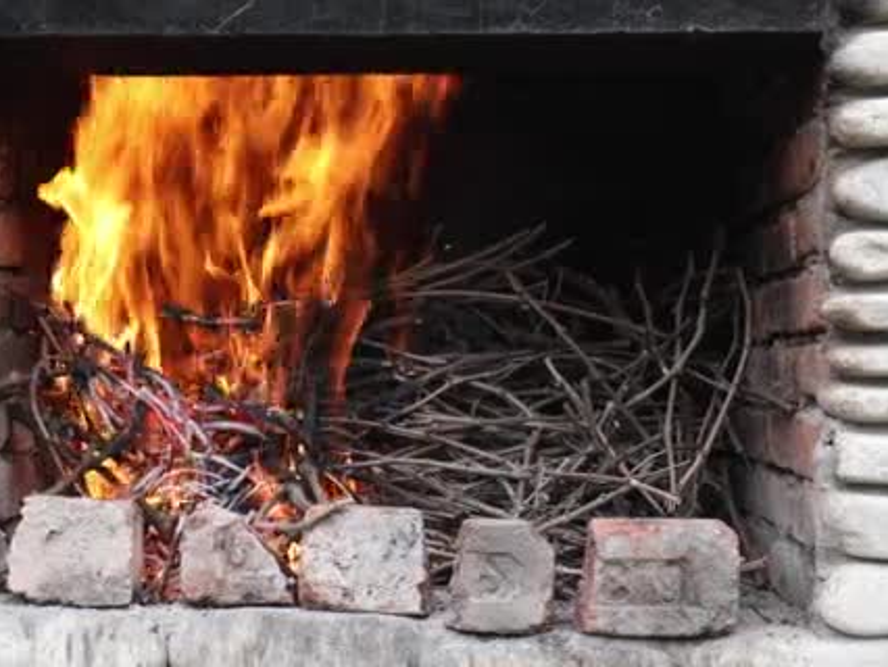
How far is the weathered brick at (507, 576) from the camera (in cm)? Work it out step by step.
Edges: (499, 518), (499, 634)
Physical size ≈ 18.2 cm
Size in the image = 634 - 518 = 116 px
Focal length ≈ 1440 px
Depth = focal length × physical size / size in the image = 1440 × 18.2 / 116 = 225.9 cm
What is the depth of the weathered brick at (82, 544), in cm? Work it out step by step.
Edges: (6, 554), (142, 554)
Physical size ≈ 22.3 cm
Size in the image = 142 - 6 = 136 px
Depth = focal length × physical size / size in the image = 1440 × 22.3 / 136 = 236.1 cm
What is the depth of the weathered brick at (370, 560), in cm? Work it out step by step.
Edges: (297, 560), (425, 560)
Physical size ≈ 20.5 cm
Size in the image = 425 - 297 = 128 px
Depth = focal length × physical size / size in the image = 1440 × 20.5 / 128 = 230.6 cm
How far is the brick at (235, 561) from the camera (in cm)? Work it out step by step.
Edges: (177, 579), (288, 579)
Physical size ≈ 18.0 cm
Size in the image = 288 - 177 = 111 px
Depth = focal length × physical size / size in the image = 1440 × 18.0 / 111 = 233.5 cm
